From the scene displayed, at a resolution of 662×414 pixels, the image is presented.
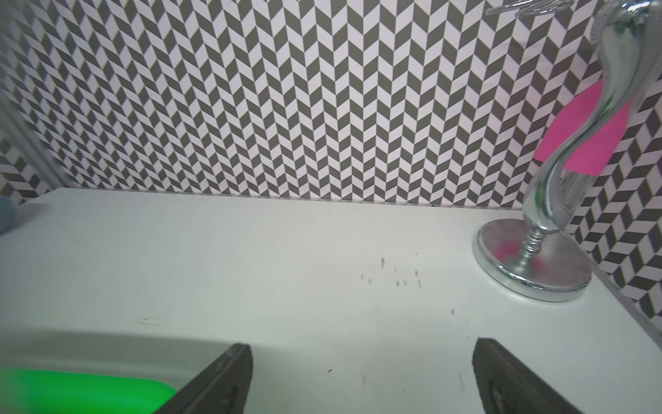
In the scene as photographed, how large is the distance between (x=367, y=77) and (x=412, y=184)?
202 mm

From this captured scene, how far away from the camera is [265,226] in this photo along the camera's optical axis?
425 mm

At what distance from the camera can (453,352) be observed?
0.25 m

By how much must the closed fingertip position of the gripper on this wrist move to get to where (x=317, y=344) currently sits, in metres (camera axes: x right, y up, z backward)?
(-0.033, -0.083, -0.162)

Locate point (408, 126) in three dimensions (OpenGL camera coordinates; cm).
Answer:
(11.2, 14.8, -41.1)

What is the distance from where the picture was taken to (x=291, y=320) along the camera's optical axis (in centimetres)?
28.0

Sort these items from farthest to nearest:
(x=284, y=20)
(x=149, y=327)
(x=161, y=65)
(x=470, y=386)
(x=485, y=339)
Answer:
1. (x=161, y=65)
2. (x=284, y=20)
3. (x=149, y=327)
4. (x=470, y=386)
5. (x=485, y=339)

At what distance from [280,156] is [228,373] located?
43.3 cm

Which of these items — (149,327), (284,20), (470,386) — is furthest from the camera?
(284,20)

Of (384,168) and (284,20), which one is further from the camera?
(384,168)

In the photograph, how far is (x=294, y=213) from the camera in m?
0.46

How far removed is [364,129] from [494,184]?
0.27 metres

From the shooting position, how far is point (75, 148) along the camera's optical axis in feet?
1.72

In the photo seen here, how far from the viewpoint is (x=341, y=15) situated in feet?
1.12

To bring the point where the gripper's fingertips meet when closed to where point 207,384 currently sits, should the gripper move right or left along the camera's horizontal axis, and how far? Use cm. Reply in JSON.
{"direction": "left", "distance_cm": 4.6}

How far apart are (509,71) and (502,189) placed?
0.628 feet

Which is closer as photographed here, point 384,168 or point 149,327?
point 149,327

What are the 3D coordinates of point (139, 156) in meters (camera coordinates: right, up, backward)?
(-0.463, 0.123, -0.514)

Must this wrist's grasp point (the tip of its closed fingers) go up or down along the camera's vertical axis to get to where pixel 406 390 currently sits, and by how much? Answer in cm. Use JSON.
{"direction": "down", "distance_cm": 10.6}

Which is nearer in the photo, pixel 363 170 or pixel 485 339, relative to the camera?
pixel 485 339

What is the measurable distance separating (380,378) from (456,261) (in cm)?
20.2

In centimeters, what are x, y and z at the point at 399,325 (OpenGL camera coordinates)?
(6.3, -12.1, -27.4)

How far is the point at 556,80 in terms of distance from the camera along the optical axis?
13.70 inches

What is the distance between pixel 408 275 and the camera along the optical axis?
1.095 ft

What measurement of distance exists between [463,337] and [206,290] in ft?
1.08

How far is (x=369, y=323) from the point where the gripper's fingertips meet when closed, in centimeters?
19.6

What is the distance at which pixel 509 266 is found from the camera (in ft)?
1.02
